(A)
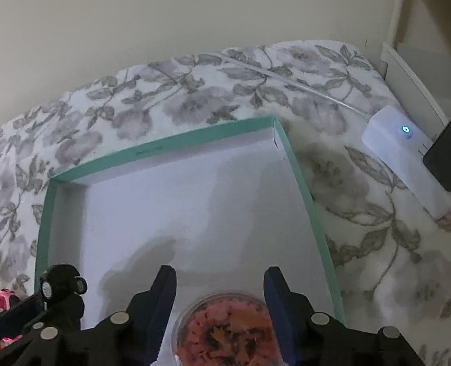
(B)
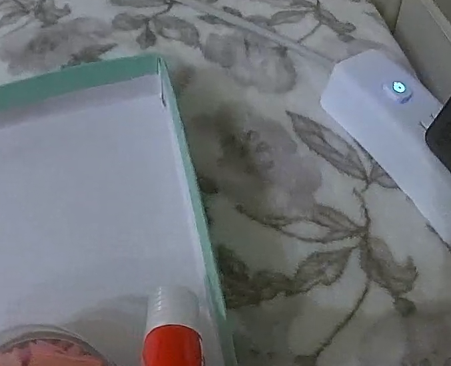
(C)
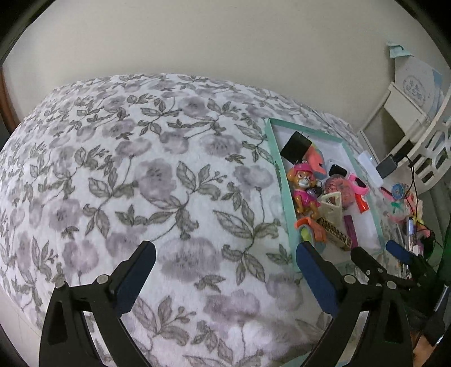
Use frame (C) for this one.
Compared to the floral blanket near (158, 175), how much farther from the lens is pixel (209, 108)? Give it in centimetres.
10.5cm
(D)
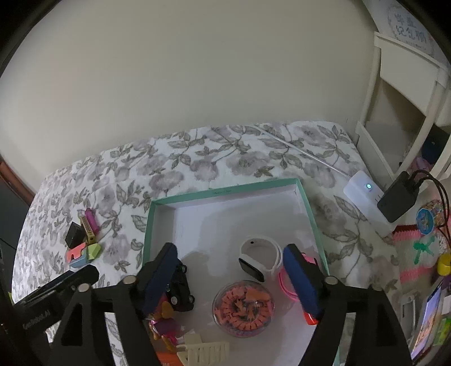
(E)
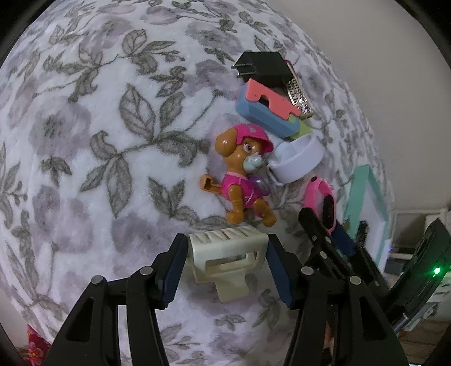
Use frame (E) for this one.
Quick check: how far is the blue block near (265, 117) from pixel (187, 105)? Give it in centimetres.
7.1cm
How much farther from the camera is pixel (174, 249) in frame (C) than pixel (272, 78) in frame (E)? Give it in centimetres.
5.0cm
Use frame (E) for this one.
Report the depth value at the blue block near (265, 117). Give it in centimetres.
14.6cm
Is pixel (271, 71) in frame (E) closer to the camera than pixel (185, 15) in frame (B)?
yep
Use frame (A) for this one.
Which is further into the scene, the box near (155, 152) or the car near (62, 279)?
the box
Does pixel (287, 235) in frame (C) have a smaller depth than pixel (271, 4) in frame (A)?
yep
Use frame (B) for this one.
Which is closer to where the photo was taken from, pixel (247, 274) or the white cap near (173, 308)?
the white cap near (173, 308)
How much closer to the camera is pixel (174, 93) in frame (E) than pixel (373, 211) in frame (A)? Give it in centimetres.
5.1cm
